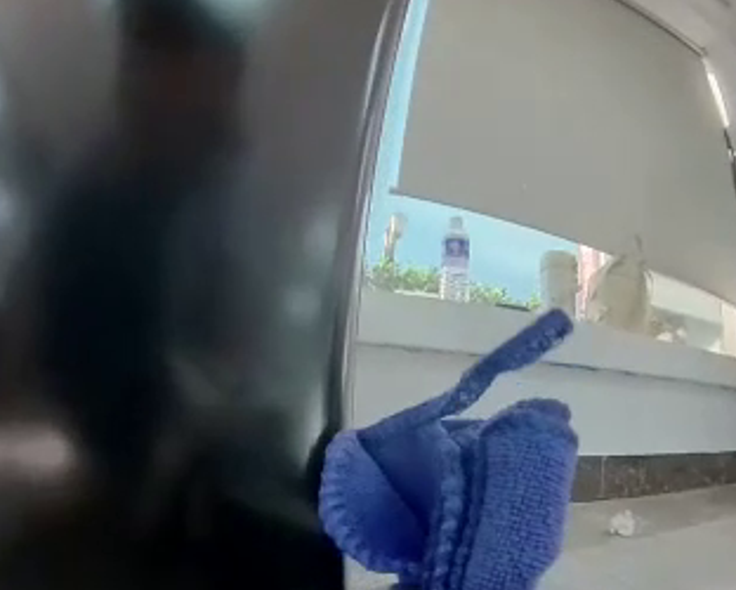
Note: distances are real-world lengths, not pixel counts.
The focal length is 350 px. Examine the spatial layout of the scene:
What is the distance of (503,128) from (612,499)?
118.6 cm

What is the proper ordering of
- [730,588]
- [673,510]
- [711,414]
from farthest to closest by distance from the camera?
[711,414] → [673,510] → [730,588]

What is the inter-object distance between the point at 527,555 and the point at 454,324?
0.599 metres

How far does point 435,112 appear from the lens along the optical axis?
116.1 cm

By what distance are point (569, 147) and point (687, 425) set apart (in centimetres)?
104.1

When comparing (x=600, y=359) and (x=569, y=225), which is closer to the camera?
(x=600, y=359)

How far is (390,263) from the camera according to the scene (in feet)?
3.310

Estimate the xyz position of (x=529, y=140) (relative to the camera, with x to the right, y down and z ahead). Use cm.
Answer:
(51.9, -56.4, 116.9)

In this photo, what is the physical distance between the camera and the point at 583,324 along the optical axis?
66.0 cm

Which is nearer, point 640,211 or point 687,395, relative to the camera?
point 687,395

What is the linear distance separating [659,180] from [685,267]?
1.290 feet

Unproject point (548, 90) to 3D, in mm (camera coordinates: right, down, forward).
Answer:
(628, -831, 1252)

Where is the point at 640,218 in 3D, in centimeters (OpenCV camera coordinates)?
(99.6, -36.1, 114.3)

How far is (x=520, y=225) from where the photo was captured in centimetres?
107.3

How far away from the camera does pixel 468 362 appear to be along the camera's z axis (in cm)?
62.6

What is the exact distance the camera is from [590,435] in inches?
23.80

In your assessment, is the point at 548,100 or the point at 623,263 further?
the point at 548,100

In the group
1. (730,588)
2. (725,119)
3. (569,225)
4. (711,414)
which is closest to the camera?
(730,588)

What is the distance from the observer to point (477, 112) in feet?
3.860

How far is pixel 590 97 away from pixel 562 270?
40.84 inches

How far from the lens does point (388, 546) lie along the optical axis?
0.084 metres

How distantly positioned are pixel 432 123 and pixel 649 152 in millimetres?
963

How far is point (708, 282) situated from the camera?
3.643ft
